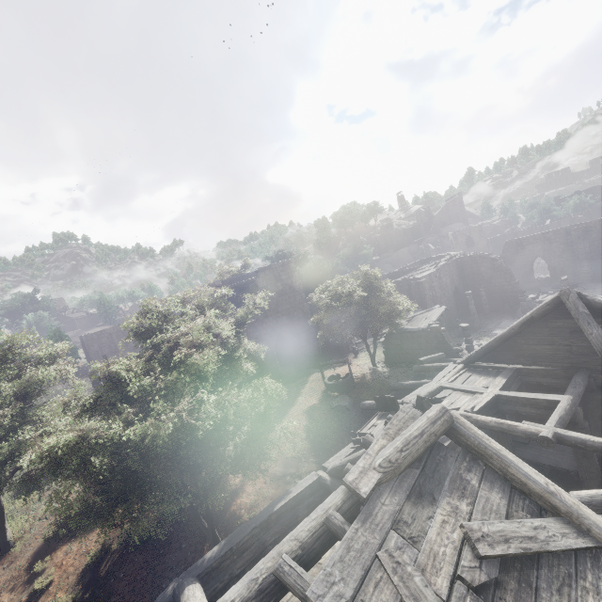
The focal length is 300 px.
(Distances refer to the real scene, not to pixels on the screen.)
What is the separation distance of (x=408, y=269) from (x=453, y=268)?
6.78 m

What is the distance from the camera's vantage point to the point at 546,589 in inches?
141

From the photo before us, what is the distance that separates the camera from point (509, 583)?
11.7ft

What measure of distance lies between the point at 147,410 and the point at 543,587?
389 inches

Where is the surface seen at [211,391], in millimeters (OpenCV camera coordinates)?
(-3294, 3329, 11039)

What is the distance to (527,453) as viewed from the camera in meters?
12.0

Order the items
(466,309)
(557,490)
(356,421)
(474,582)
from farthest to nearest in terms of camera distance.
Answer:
(466,309), (356,421), (557,490), (474,582)

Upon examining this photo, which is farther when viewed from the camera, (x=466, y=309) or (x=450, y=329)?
(x=466, y=309)

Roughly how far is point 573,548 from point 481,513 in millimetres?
1133

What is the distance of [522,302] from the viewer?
30.3 m

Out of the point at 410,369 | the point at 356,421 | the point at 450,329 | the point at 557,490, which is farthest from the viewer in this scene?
the point at 450,329

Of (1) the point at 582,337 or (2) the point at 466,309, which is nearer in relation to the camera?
(1) the point at 582,337

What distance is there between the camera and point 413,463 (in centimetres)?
482

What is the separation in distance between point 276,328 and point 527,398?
1793cm

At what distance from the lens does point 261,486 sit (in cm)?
1312

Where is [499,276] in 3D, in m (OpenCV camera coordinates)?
(22.22, -2.78, 33.62)

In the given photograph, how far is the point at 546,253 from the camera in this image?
3766 centimetres

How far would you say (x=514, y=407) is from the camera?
11.0 meters

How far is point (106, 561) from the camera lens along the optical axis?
1149 cm

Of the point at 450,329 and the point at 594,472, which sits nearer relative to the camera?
the point at 594,472

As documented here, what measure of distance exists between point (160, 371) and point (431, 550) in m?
10.0

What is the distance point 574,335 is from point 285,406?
14.8 m

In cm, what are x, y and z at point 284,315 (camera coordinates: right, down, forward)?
(-143, 126, 2609)
